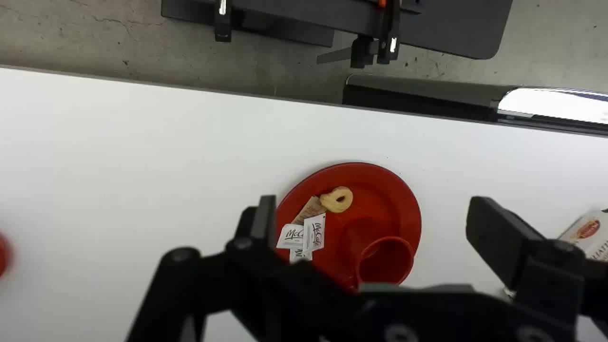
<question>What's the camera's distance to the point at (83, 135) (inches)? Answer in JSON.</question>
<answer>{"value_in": 17.6}</answer>
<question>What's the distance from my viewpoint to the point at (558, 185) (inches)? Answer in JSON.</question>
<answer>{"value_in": 25.0}</answer>
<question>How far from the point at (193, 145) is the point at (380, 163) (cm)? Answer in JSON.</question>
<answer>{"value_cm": 28.1}</answer>
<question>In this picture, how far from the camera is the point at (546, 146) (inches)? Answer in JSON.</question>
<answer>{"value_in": 23.9}</answer>
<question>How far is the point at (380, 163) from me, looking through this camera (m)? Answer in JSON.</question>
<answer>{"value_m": 0.547}</answer>
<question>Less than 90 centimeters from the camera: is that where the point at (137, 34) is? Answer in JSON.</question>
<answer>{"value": false}</answer>
